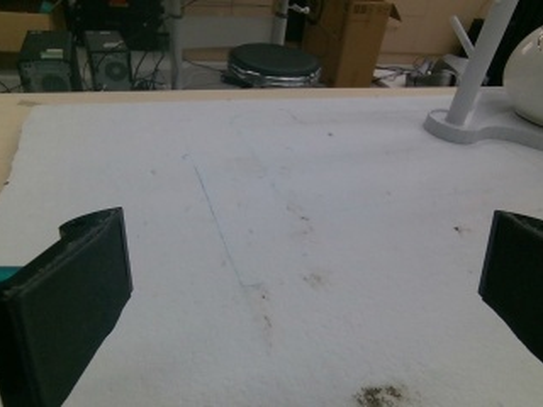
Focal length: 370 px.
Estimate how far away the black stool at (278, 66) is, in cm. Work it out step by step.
Physical size ≈ 30.0 cm
Opposite edges: (228, 66), (319, 66)
Apparent size = 319 − 228 = 91 px
Distance from the camera = focal length × physical size ÷ apparent size = 370 × 30.0 ÷ 91 = 122.0 cm
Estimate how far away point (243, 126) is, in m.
0.363
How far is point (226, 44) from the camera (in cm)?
183.2
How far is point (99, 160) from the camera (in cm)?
28.5
